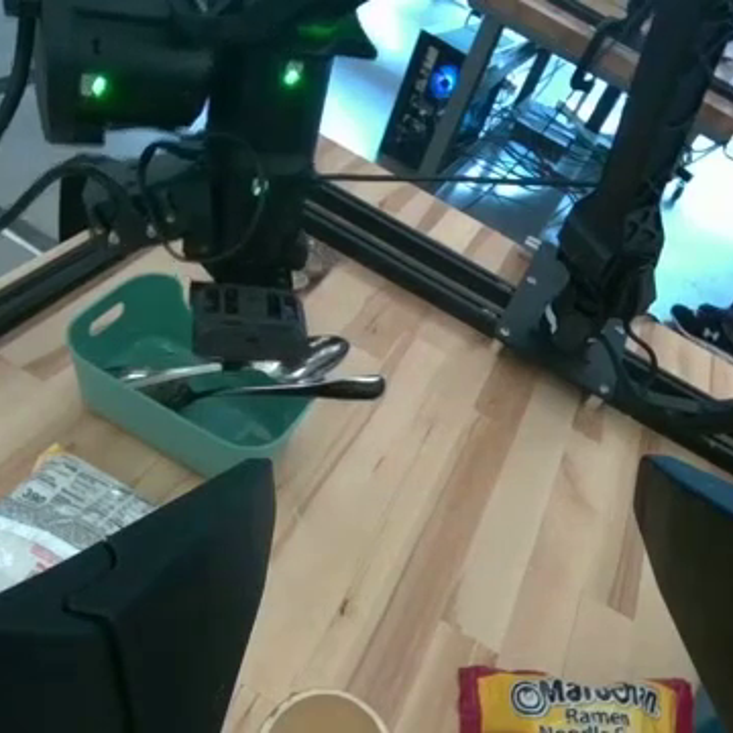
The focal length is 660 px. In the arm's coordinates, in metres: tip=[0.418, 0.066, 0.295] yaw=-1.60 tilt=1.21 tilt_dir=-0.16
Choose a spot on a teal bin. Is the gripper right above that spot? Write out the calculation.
Teal bin: at (129, 332)
Where the gripper would land: below the picture
Error right in the picture ≈ -0.134 m
Error up in the picture ≈ 0.304 m
Picture right, in the arm's axes = (cos(yaw), sin(yaw)) = (cos(-1.60), sin(-1.60)) = (-0.029, -1.000)
Picture up, in the arm's axes = (-sin(yaw), cos(yaw)) = (1.000, -0.029)
Move = error right × picture right + error up × picture up = -0.134 × (-0.029, -1.000) + 0.304 × (1.000, -0.029) = (0.308, 0.125) m
Target = tip + move = (0.418, 0.066) + (0.308, 0.125) = (0.726, 0.191) m
Length of the move = √(0.308² + 0.125²) = 0.332 m
Lined up (within 0.02 m)? 0.332 ≥ 0.02, so no
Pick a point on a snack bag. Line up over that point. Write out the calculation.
Snack bag: at (510, 701)
Where the gripper would land: below the picture
Error right in the picture ≈ 0.144 m
Error up in the picture ≈ 0.086 m
Picture right, in the arm's axes = (cos(yaw), sin(yaw)) = (cos(-1.60), sin(-1.60)) = (-0.029, -1.000)
Picture up, in the arm's axes = (-sin(yaw), cos(yaw)) = (1.000, -0.029)
Move = error right × picture right + error up × picture up = 0.144 × (-0.029, -1.000) + 0.086 × (1.000, -0.029) = (0.082, -0.146) m
Target = tip + move = (0.418, 0.066) + (0.082, -0.146) = (0.500, -0.080) m
Length of the move = √(0.082² + (-0.146)²) = 0.167 m
Lined up before moving (within 0.02 m)? 0.167 ≥ 0.02, so no
